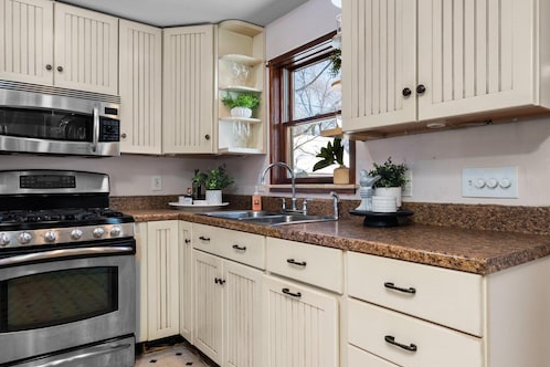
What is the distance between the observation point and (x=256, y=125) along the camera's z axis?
284 centimetres

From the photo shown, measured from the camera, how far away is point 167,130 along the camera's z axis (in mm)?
2794

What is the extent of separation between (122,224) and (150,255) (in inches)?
12.4

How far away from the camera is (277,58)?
268cm

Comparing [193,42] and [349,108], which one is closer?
[349,108]

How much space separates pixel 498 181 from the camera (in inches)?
57.8

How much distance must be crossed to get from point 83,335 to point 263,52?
2.18 metres

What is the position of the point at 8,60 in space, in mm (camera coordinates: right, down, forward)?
(-1570, -725, 2210)

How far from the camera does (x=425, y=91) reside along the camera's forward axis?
1378 mm

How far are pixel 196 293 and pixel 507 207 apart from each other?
169 centimetres

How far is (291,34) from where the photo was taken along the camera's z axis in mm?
2573

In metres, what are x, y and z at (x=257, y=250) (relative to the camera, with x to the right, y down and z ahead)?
(-0.08, 0.31, 1.72)

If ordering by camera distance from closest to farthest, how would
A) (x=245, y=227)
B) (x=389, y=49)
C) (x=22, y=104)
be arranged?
(x=389, y=49) → (x=245, y=227) → (x=22, y=104)

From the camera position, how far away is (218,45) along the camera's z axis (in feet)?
8.89

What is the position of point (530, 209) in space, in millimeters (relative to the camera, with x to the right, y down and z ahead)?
(922, 94, 1370)

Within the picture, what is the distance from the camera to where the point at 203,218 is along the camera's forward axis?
2170mm

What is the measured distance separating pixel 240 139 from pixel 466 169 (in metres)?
1.66

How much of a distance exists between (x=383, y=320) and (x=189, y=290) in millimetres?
1487

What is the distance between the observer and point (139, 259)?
2345 millimetres

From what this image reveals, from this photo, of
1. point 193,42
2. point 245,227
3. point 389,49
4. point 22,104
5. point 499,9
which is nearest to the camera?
point 499,9

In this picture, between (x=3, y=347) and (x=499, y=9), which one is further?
(x=3, y=347)

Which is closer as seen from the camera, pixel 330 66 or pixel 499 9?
pixel 499 9

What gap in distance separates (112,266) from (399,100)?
177 cm
